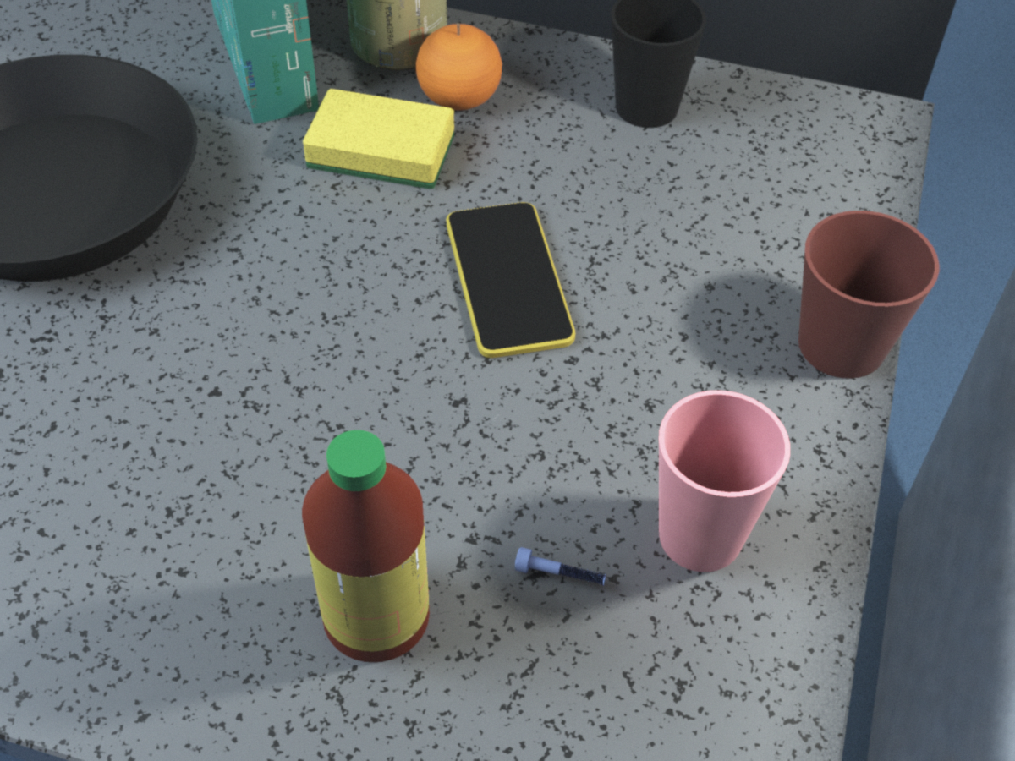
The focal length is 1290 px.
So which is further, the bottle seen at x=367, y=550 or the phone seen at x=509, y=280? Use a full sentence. Of the two, the bottle seen at x=367, y=550 and the phone seen at x=509, y=280, the farther is the phone.
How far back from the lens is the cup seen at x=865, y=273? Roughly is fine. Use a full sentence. Relative to the camera, the cup seen at x=865, y=273 sits at a depth of 93 cm.
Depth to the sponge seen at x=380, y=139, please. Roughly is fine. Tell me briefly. The depth of the sponge seen at x=380, y=139 is 103 cm.
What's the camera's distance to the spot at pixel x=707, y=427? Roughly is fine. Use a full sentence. Measured from the camera, the spot at pixel x=707, y=427 is 80 cm away.
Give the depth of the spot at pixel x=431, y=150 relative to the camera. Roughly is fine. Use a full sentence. The estimated depth of the spot at pixel x=431, y=150 from the camera is 103 cm.
